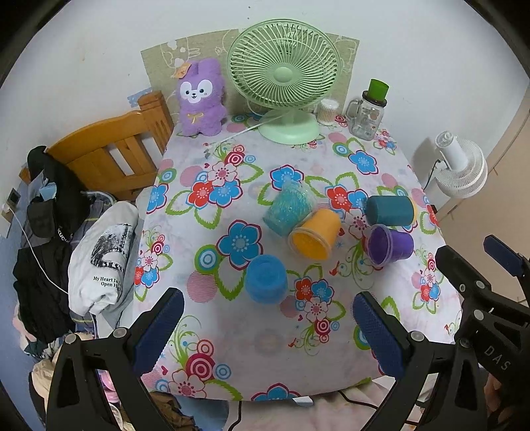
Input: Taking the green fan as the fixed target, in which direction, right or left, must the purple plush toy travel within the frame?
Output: Right.
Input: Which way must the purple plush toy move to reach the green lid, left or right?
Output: Right.
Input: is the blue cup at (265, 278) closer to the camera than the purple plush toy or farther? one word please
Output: Closer.
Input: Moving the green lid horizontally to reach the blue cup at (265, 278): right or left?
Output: Left.
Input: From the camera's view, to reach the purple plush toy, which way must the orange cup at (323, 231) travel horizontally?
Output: Left.
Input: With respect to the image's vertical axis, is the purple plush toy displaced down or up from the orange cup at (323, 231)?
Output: Up.
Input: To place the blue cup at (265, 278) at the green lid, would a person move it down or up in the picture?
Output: Up.
